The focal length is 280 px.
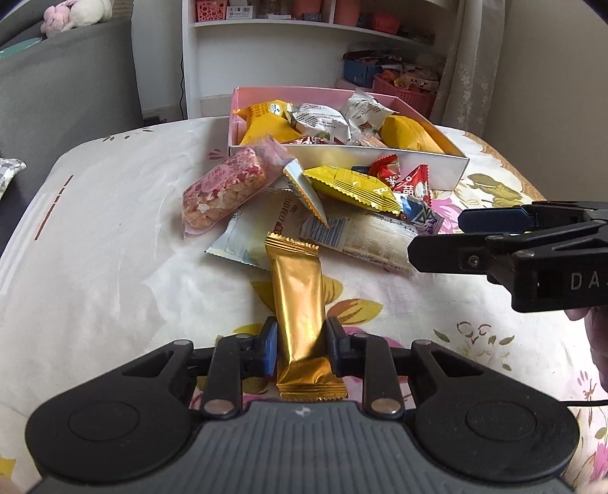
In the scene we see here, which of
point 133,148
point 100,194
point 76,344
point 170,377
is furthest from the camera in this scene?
point 133,148

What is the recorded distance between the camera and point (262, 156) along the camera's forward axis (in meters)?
0.193

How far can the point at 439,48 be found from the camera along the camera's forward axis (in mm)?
822

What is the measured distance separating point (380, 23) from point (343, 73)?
334 mm

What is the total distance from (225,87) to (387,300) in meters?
1.188

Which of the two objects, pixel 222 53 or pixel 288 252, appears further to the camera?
pixel 222 53

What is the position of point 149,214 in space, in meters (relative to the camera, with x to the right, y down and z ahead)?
(-0.134, -0.039, 0.223)

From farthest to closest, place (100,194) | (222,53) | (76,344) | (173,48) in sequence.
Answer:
(222,53) → (173,48) → (100,194) → (76,344)

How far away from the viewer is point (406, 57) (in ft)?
2.945

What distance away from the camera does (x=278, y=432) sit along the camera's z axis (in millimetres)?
52

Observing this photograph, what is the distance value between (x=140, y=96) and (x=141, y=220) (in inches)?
41.02

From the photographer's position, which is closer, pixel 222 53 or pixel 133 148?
pixel 133 148

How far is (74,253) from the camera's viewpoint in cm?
18.7

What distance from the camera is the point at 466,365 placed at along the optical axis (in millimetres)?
74

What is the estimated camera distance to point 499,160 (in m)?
0.392

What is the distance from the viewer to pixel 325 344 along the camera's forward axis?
14.0cm

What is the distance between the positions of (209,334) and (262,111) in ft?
0.777

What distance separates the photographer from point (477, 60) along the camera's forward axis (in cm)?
61.1

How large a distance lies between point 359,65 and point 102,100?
37.14 inches

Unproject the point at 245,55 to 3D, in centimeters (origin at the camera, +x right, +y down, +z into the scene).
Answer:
(-23.1, -83.6, 93.1)

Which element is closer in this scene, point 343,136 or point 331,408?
point 331,408

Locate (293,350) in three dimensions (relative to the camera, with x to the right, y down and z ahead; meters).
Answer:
(-0.004, 0.045, 0.134)

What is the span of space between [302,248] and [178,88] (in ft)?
3.712
